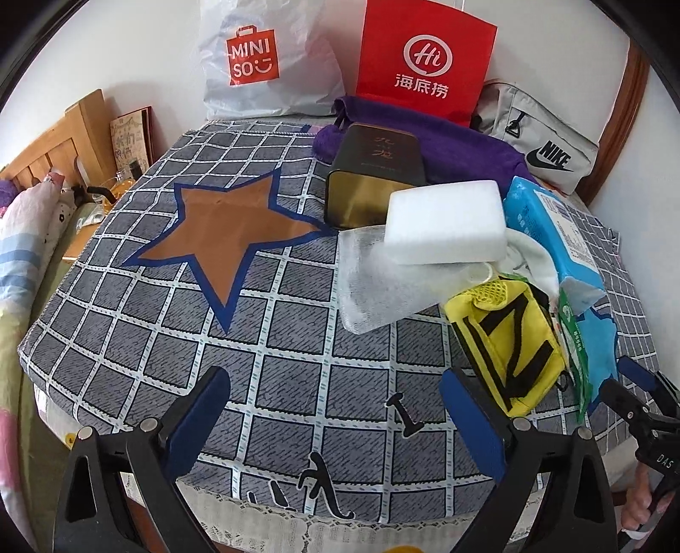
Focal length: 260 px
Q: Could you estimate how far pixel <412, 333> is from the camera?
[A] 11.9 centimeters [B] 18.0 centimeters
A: B
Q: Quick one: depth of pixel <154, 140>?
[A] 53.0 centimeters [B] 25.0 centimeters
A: A
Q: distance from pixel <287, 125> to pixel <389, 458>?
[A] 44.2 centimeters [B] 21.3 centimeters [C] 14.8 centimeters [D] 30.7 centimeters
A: A
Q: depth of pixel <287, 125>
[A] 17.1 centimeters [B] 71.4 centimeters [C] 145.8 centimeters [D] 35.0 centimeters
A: D
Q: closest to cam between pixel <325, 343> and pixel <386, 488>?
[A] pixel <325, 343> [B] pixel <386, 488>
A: B
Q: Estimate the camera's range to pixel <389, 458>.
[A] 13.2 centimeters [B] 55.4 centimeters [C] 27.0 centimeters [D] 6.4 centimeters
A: A
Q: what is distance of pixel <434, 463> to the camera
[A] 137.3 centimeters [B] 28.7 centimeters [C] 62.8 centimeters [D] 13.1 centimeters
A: D
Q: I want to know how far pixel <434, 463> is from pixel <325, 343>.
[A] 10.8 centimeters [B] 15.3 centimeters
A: A
